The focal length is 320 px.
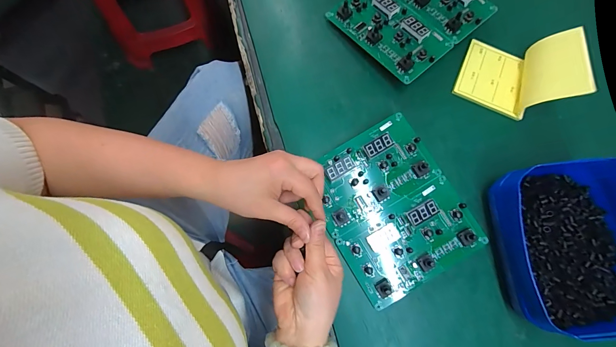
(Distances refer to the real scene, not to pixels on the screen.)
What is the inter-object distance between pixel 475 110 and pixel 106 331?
1.630 feet

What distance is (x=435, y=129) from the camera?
0.457 metres

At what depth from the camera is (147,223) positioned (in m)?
0.262

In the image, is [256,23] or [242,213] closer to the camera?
[242,213]

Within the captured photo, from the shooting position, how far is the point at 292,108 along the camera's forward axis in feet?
1.462

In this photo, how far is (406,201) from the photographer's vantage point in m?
0.411

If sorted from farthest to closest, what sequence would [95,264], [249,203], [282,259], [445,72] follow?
[445,72] > [282,259] > [249,203] > [95,264]

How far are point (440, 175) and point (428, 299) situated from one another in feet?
0.524

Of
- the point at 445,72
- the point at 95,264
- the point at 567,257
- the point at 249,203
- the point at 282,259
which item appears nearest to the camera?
the point at 95,264

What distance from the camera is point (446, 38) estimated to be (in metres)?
0.458

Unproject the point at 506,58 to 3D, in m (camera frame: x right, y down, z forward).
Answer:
(0.306, -0.177, 0.487)

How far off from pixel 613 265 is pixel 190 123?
0.610 metres

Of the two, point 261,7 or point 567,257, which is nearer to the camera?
point 567,257

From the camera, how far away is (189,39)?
3.688 feet

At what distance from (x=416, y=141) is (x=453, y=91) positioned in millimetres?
114

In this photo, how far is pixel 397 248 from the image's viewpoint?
398 mm

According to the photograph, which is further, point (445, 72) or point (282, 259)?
point (445, 72)

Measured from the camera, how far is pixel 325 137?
1.416 ft

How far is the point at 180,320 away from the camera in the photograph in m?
0.234

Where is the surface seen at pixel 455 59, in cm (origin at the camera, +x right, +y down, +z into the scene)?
(22.5, -17.4, 48.0)

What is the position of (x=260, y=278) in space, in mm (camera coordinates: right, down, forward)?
(-88, 194, 588)

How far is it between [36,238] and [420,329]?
39.7 cm

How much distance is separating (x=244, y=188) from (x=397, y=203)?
208mm
